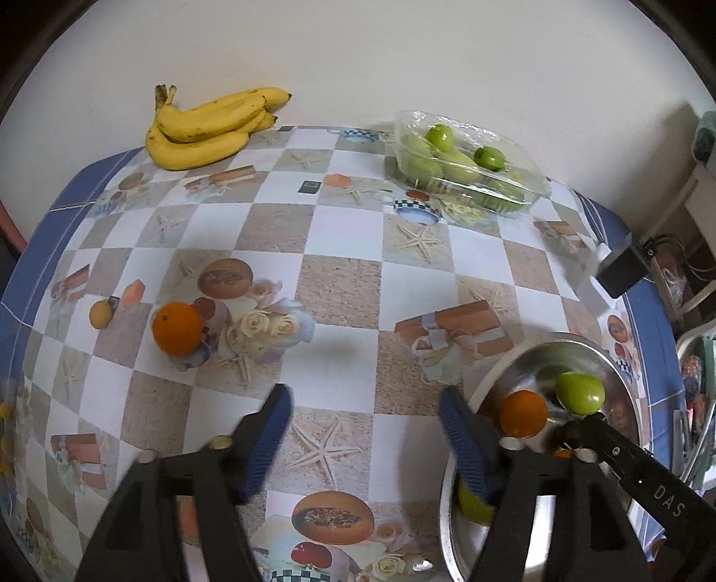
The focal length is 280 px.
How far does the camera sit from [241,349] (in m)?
0.187

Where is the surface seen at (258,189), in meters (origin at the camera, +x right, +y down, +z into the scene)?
(-0.113, -0.137, 0.261)

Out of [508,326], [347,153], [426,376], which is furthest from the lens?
[347,153]

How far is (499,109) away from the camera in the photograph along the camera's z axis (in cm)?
28.4

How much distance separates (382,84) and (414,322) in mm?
335

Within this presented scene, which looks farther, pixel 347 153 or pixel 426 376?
pixel 347 153

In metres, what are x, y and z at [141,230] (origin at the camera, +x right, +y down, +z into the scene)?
(-0.251, -0.096, 0.226)

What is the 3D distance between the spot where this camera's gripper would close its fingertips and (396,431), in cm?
6.5

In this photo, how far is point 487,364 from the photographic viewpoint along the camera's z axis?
0.200m

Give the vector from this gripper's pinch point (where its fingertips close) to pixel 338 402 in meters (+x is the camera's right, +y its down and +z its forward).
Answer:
(-0.016, 0.024, 0.048)

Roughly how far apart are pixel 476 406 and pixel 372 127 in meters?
0.393

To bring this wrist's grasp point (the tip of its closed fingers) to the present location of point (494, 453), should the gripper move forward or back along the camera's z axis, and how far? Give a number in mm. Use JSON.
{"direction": "back", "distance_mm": 60}

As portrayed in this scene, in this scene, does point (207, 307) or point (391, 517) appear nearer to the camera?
point (391, 517)

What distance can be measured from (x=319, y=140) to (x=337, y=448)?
1.196 ft

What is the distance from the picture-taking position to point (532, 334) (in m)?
0.218

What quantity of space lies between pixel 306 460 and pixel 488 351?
0.160m

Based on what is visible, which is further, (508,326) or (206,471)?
(508,326)

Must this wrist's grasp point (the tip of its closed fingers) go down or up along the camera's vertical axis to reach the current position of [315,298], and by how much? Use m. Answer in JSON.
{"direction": "up", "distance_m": 0.048}

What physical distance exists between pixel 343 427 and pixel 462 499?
9.2cm

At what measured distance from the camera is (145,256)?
0.212m

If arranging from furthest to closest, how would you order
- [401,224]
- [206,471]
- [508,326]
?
[401,224] → [508,326] → [206,471]

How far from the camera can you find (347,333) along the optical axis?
0.200 m

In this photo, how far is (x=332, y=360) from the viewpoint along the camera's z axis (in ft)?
0.627

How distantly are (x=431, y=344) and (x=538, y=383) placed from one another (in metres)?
0.104

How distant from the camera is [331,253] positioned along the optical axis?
0.750 feet

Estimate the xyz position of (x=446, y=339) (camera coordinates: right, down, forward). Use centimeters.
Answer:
(6.4, 1.9, 20.5)

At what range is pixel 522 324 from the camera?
220 mm
